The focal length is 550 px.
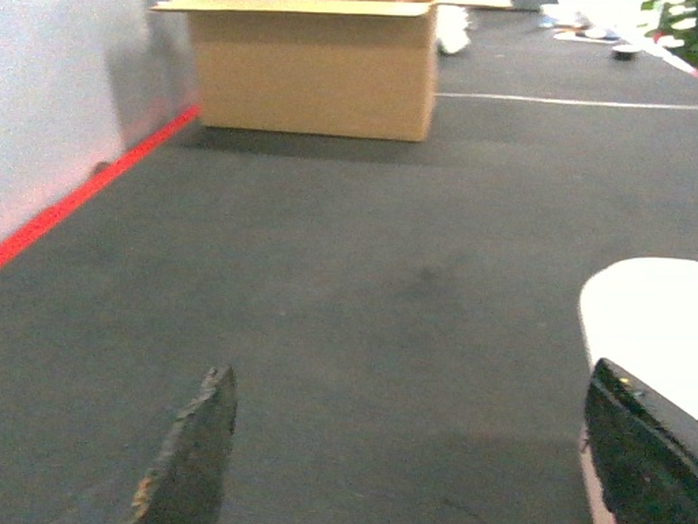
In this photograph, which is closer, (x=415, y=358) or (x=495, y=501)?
(x=495, y=501)

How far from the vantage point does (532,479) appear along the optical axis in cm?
41.5

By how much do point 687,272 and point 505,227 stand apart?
0.410 metres

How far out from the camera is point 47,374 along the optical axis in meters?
0.522

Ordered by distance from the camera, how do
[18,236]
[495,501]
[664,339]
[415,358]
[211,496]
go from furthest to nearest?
[18,236]
[415,358]
[495,501]
[664,339]
[211,496]

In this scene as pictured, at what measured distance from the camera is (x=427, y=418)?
0.470 meters

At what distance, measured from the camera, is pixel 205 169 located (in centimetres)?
95.0

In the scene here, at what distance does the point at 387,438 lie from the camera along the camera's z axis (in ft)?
1.480

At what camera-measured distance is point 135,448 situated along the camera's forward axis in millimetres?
76

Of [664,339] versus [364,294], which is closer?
[664,339]

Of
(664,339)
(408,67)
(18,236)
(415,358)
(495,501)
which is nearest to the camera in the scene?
(664,339)

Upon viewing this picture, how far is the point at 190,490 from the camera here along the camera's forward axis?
7.8cm

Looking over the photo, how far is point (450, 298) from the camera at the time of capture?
2.044 feet

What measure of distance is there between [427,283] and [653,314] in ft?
1.094

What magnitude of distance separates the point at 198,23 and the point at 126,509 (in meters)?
1.092

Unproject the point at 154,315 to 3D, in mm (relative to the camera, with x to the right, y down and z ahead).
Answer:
(-211, 59, 599)

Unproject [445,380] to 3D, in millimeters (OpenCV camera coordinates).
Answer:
(89, 110, 510)

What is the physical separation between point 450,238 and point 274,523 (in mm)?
456

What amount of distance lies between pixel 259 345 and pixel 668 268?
1.207 feet

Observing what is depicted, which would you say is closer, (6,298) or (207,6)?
(6,298)

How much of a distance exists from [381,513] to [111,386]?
275mm

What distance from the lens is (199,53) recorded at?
41.22 inches

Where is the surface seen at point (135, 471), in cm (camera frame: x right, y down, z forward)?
(-2.8, 2.7, 7.1)
